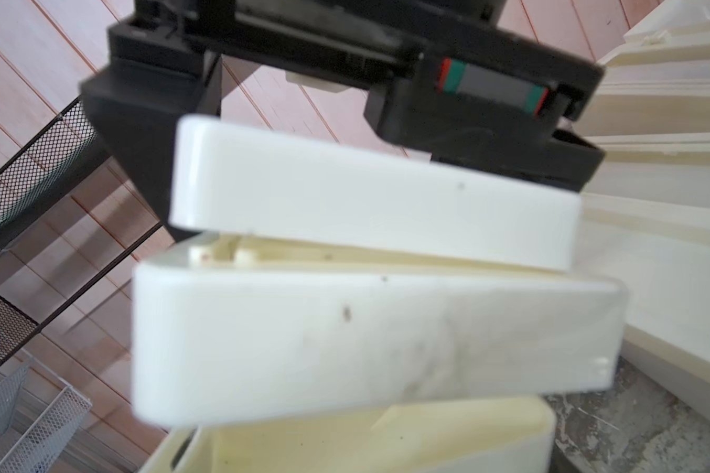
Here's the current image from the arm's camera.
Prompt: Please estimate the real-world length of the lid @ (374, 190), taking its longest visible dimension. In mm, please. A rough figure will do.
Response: 67

